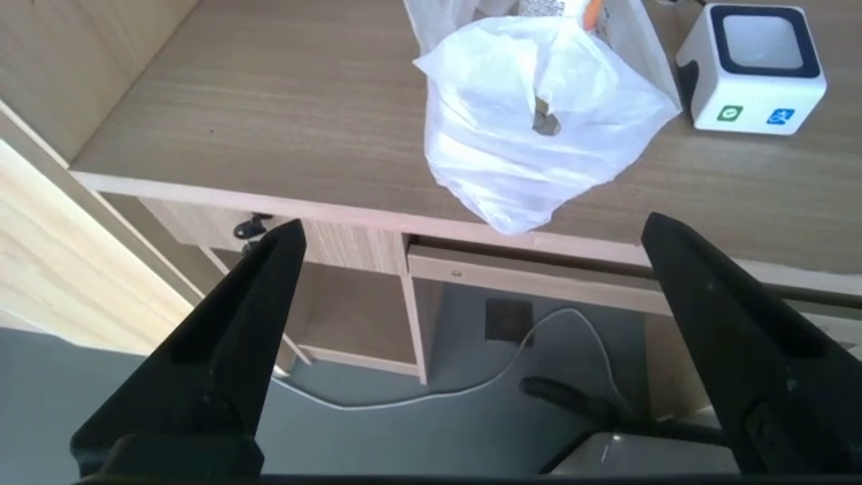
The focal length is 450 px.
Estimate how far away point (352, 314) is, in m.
0.928
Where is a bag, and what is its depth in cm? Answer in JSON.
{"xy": [546, 116], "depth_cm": 28.0}
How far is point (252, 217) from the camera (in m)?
0.435
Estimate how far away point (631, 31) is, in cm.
38.7
